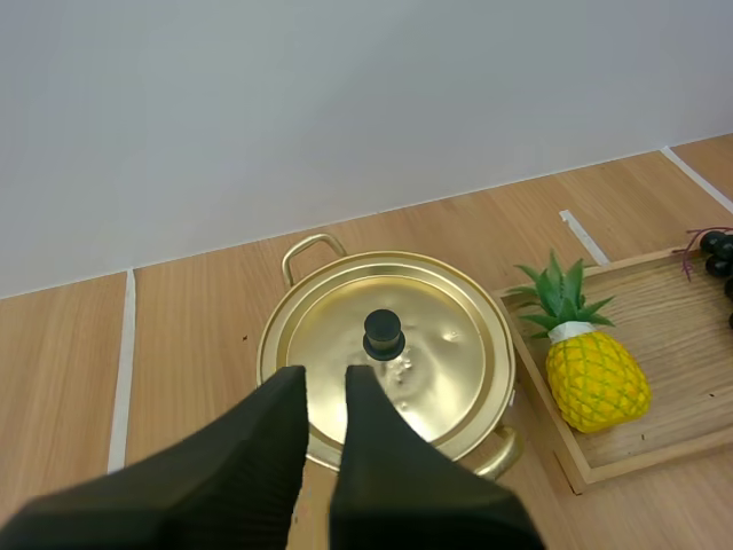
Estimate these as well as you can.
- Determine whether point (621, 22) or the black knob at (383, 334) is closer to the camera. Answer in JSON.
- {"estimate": "black knob at (383, 334)"}
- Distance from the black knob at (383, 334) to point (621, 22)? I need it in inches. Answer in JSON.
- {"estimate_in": 13.7}
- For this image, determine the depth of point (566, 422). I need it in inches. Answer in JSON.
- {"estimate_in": 12.1}
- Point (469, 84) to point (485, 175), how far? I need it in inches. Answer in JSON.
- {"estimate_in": 4.6}
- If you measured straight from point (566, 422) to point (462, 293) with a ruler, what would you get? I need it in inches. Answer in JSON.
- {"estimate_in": 4.5}
